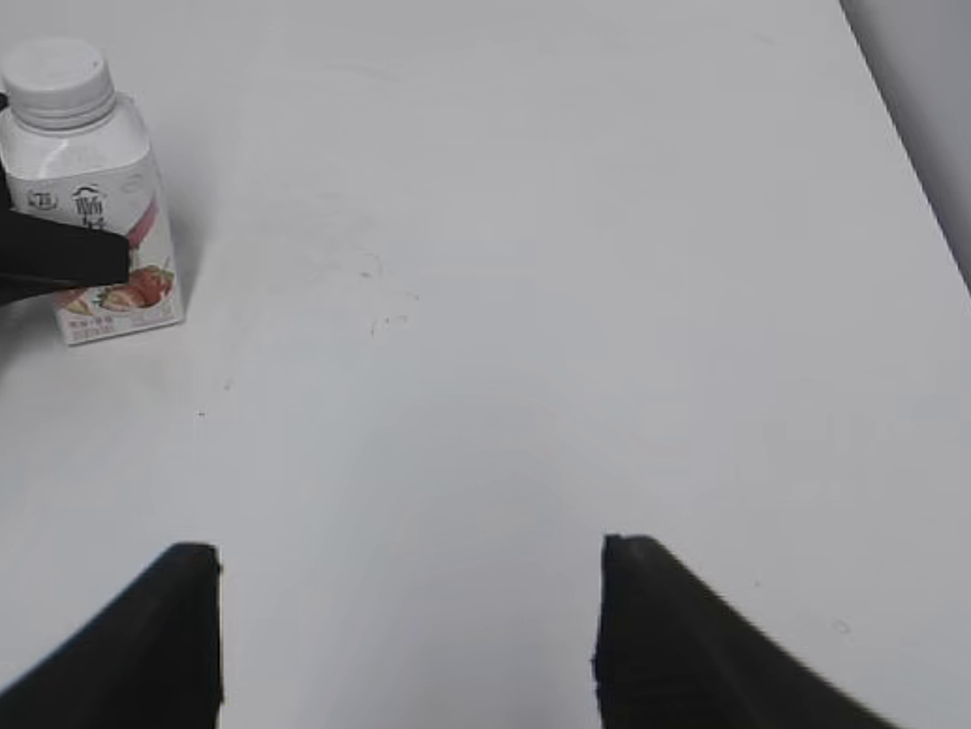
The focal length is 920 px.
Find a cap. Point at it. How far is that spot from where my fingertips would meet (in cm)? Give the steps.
Where the fingertips would meet: pixel (414, 610), depth ≈ 12.1 cm
Cap: pixel (57, 83), depth ≈ 33.4 cm
Forward = object depth - fingertip depth = 33.4 - 12.1 = 21.3 cm
Right of the fingertips ≈ -13.0 cm
Down from the fingertips ≈ -14.5 cm
Distance = √(forward² + right² + down²) = √(21.3² + (-13.0)² + (-14.5)²) = 28.9 cm
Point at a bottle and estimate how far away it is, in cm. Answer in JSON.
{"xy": [74, 141], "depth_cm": 34.6}
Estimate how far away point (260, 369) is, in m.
0.429
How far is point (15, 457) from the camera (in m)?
0.391
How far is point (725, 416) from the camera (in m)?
0.433
